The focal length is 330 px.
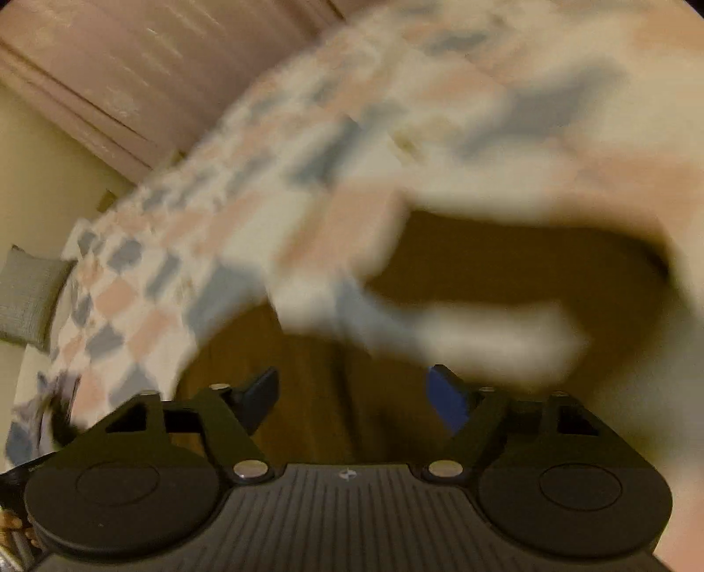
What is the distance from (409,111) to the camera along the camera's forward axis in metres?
0.351

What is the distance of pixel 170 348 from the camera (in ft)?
1.539

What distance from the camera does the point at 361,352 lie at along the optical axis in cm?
25.2

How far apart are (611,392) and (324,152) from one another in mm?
409

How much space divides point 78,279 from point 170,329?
0.831 m

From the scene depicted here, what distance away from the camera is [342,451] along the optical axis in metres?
0.215

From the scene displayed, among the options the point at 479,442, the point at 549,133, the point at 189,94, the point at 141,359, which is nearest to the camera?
the point at 479,442

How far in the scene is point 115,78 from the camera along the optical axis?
1.006 m

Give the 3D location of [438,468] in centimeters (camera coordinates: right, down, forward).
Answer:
(1.7, 3.3, 5.8)

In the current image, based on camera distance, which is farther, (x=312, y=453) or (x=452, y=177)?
(x=452, y=177)

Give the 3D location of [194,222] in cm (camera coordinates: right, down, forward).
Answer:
(-32.3, -16.1, 60.3)

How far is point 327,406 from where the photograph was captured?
0.780 feet

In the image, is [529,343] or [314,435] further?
[314,435]

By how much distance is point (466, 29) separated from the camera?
0.371 metres

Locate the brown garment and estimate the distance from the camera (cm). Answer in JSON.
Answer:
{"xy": [484, 263], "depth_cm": 22.5}

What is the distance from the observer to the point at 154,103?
1.207 m

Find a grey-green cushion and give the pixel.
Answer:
(31, 299)

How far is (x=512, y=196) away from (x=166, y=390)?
508 millimetres

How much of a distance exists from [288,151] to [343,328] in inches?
13.32

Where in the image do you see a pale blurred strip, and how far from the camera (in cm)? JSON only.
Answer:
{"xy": [484, 339], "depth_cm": 20.4}
